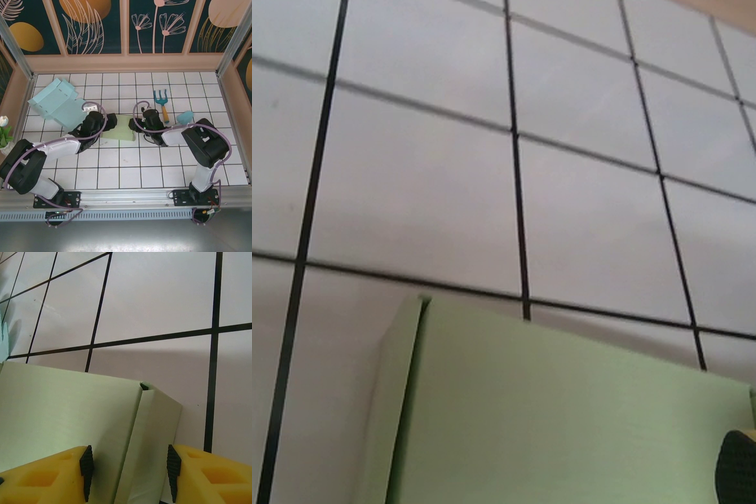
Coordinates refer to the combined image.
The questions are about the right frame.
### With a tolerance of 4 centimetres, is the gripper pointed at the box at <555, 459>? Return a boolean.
False

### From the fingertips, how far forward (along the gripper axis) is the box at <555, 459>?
5.0 centimetres

